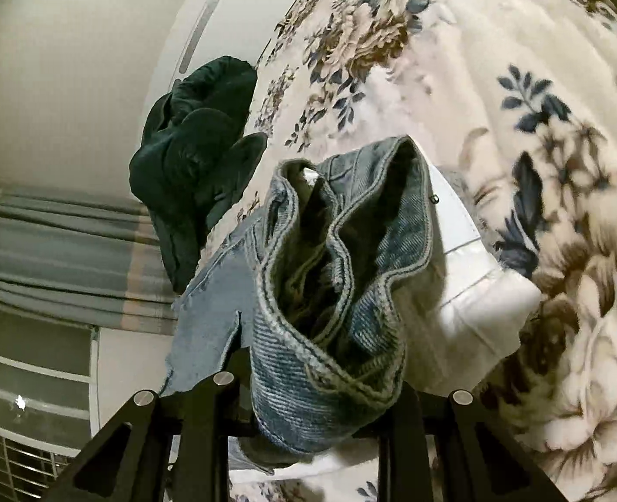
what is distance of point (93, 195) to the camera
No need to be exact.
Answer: 1.49 m
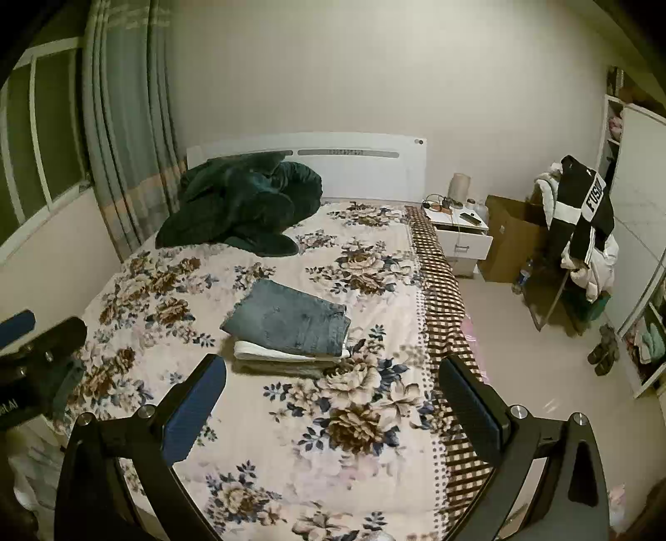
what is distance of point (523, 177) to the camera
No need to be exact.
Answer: 1.61 m
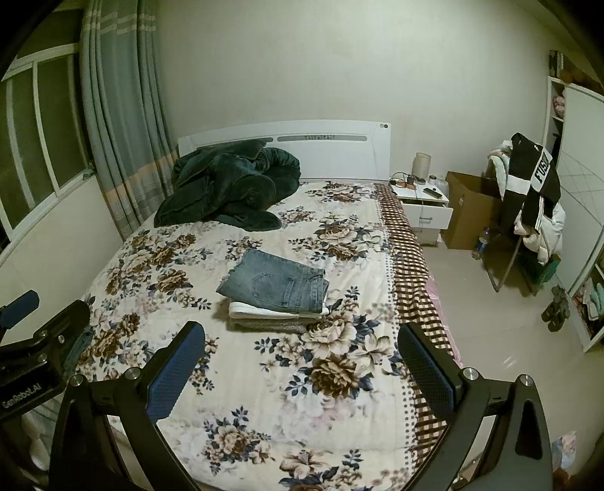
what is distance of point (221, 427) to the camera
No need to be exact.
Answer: 0.53 m
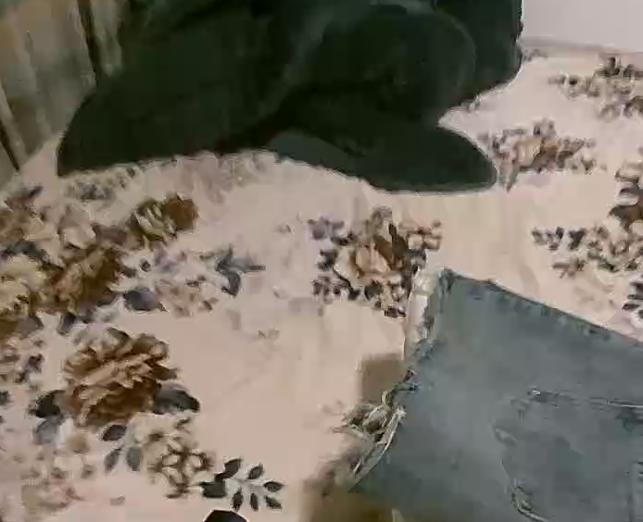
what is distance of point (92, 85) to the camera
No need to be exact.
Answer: 1.66 m
